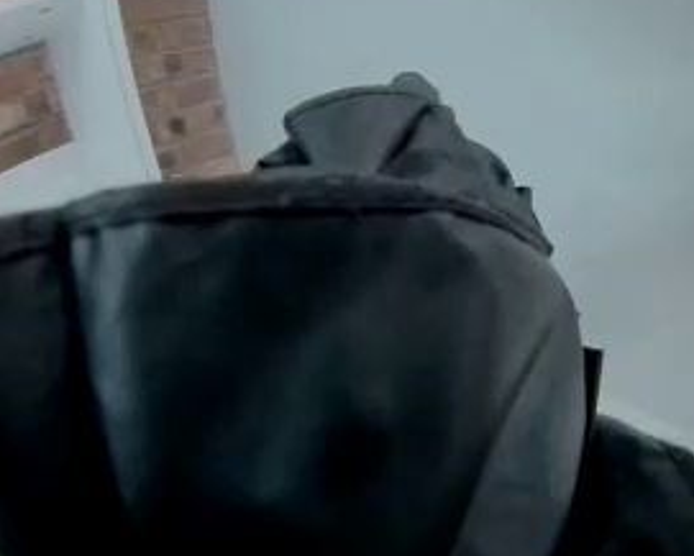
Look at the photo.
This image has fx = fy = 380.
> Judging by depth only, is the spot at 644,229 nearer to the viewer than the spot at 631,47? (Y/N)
N.
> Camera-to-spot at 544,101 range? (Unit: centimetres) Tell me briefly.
That's 44.6 cm.
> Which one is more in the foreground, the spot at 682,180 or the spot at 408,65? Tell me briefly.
Going with the spot at 682,180.
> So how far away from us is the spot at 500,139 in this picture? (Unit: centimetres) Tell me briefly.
Roughly 50.7 cm from the viewpoint.
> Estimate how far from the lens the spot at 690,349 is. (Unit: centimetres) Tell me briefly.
That's 41.6 cm.
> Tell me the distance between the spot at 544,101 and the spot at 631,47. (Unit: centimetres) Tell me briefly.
About 12.3 cm.
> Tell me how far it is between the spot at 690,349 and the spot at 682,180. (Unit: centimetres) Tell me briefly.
My estimate is 24.4 cm.
